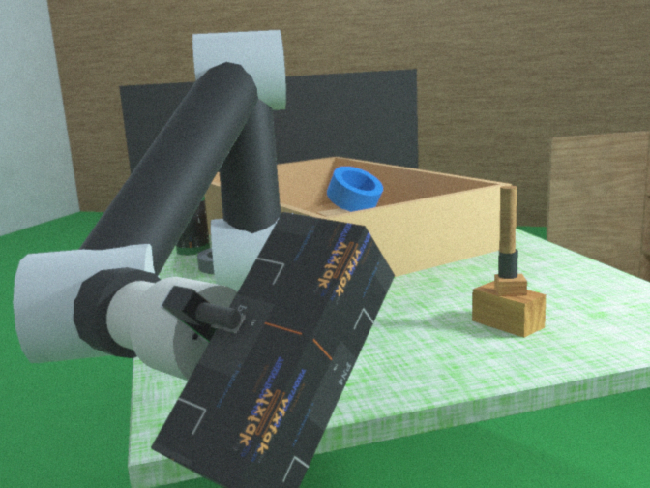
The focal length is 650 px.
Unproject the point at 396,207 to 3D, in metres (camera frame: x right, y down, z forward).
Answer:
(0.115, -0.059, 1.051)

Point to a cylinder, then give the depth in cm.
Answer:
(508, 264), 82.8 cm

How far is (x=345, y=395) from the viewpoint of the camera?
0.697m

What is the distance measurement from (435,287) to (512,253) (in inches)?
8.39

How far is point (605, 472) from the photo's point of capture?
1649 mm

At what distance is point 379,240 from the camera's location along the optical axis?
104.7 centimetres

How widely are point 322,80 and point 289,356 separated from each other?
1388mm

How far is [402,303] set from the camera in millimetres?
956

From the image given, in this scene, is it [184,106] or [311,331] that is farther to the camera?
[184,106]

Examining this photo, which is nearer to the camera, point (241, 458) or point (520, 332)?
point (241, 458)

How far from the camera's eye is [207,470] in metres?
0.393

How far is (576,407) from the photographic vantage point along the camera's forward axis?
1960mm

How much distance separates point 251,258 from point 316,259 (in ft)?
1.341

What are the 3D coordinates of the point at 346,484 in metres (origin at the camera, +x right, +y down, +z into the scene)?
(0.056, 0.615, 1.657)

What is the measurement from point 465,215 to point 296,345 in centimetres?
77.2

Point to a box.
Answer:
[280, 356]

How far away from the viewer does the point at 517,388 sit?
27.20 inches

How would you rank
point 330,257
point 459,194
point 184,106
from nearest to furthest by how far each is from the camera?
point 330,257 < point 184,106 < point 459,194

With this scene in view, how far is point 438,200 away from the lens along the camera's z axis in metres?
1.095
